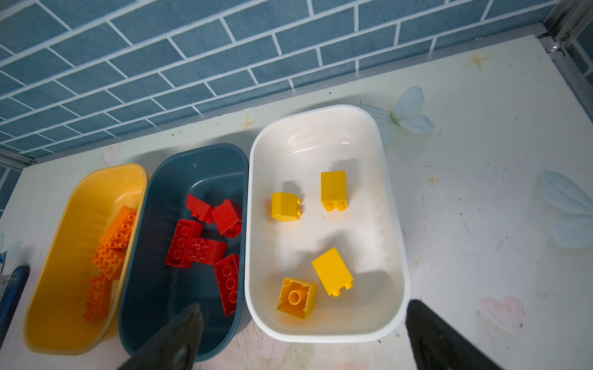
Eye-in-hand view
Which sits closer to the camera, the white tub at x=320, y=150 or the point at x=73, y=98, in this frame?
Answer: white tub at x=320, y=150
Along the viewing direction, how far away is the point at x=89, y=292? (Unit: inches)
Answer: 13.4
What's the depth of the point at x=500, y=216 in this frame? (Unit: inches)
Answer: 9.6
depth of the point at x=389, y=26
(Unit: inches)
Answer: 12.8
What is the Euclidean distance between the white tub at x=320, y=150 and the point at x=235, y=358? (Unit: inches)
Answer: 11.4
